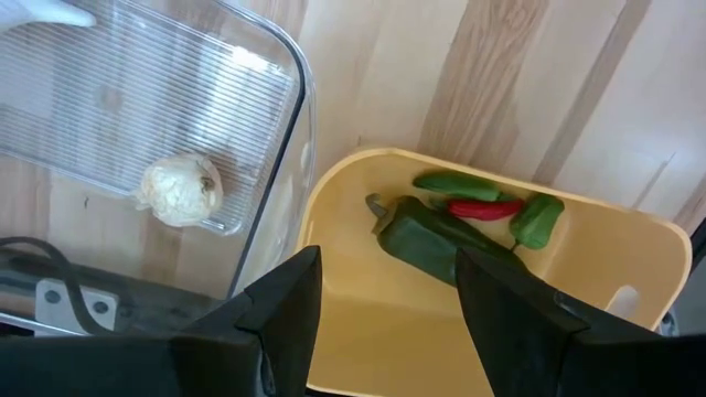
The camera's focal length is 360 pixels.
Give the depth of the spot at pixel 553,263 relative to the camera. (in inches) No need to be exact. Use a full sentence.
The z-distance from the camera to the spot at pixel 553,263 is 10 in.

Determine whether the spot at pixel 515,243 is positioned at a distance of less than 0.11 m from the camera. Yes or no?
no

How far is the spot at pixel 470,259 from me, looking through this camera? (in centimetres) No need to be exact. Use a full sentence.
Seen from the camera, the spot at pixel 470,259 lies at a depth of 10 cm.

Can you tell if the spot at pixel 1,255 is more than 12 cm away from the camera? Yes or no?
yes

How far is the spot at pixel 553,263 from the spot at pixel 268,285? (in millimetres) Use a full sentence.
The direct distance between the spot at pixel 553,263 and the spot at pixel 268,285 works out to 252 mm.

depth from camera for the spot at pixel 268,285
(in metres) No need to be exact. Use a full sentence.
The spot at pixel 268,285 appears at a camera distance of 0.08 m.

